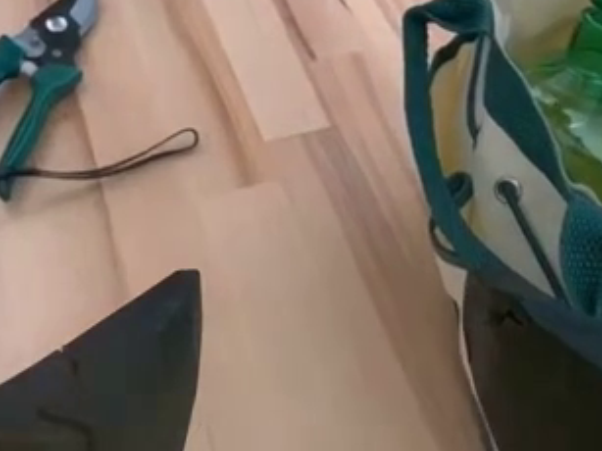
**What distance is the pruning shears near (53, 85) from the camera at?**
~34.9 cm

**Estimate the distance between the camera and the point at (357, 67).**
~39.8 cm

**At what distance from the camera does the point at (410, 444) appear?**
~29.0 cm

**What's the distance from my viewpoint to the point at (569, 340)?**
~7.9 cm

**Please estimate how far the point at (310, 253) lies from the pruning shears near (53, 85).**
~17.3 cm

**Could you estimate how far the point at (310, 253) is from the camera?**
~33.0 cm

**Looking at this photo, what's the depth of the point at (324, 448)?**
~28.5 cm

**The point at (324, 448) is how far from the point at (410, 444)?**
~3.9 cm

